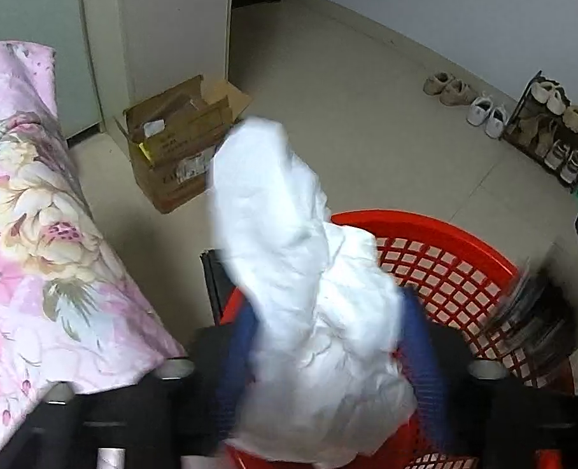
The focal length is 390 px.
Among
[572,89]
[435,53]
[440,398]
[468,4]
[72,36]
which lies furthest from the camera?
[435,53]

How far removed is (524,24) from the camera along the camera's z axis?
1265 millimetres

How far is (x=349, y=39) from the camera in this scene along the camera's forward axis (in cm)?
181.1

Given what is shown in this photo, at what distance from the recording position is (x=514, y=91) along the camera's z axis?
1493 millimetres

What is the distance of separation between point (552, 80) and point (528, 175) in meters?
0.470

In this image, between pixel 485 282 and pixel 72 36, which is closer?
pixel 485 282

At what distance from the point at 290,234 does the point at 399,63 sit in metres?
1.863

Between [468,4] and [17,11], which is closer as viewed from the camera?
[17,11]

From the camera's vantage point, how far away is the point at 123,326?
173mm

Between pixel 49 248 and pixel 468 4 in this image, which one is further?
pixel 468 4

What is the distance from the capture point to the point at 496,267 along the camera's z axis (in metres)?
0.233

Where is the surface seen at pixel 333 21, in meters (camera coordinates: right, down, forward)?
(0.229, -1.164, 1.920)

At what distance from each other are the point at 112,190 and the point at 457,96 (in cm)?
139.2

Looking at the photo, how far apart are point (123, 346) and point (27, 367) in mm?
50

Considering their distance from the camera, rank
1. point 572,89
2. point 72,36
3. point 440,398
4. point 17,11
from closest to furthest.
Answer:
1. point 440,398
2. point 17,11
3. point 72,36
4. point 572,89

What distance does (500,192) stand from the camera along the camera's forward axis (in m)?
1.241

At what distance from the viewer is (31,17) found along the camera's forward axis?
2.464 ft

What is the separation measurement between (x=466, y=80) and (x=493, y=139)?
388 mm

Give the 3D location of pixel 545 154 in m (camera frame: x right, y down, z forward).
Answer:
(1.023, -0.307, 1.304)

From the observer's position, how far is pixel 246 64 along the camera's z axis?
1549 millimetres

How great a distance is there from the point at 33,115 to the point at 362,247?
0.287m

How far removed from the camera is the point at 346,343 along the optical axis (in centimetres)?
11.5

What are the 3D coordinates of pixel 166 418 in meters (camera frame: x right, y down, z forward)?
(-0.025, 0.036, 0.069)
